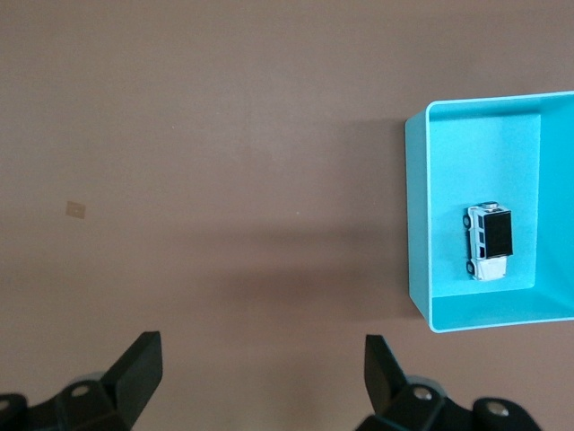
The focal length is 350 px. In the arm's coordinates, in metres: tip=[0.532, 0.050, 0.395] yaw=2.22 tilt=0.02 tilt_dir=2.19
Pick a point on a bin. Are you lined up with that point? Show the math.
Bin: pixel (417, 224)
Where the gripper would land: (274, 224)
Offset right in the picture ≈ 0.215 m
Offset up in the picture ≈ 0.002 m
Picture right, in the arm's axes = (cos(yaw), sin(yaw)) = (cos(2.22), sin(2.22)) = (-0.605, 0.797)
Picture up, in the arm's axes = (-sin(yaw), cos(yaw)) = (-0.797, -0.605)
Move = offset right * picture right + offset up * picture up = 0.215 * (-0.605, 0.797) + 0.002 * (-0.797, -0.605) = (-0.132, 0.170) m
Target = tip + move = (0.532, 0.050) + (-0.132, 0.170) = (0.400, 0.220) m
Length of the move = sqrt((-0.132)^2 + 0.170^2) = 0.215 m
Lined up (within 0.02 m)? 0.215 >= 0.02, so no
